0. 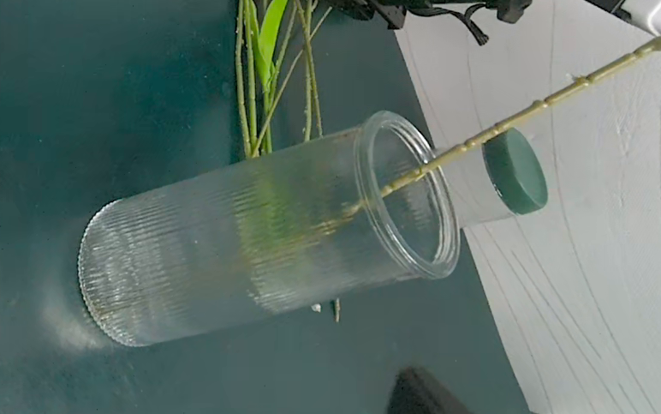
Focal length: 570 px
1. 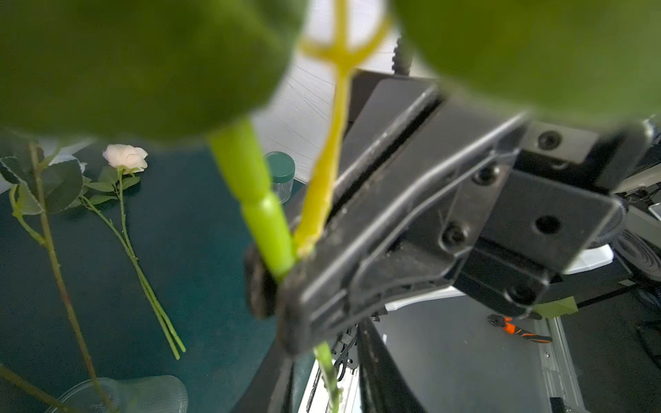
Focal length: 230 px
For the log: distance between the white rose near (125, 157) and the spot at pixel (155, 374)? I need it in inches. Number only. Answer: 17.8
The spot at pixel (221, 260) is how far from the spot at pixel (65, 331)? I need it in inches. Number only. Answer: 10.0
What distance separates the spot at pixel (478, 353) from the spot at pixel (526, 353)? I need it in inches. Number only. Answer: 5.4
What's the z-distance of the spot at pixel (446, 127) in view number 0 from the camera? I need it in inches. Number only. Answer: 34.1
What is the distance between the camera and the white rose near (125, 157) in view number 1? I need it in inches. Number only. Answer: 21.8
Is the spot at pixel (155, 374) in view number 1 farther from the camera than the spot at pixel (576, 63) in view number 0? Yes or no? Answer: no
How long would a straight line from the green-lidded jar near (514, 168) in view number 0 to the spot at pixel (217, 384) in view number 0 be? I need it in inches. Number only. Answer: 15.5
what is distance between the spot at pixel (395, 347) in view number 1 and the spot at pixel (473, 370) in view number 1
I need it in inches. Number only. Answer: 7.1
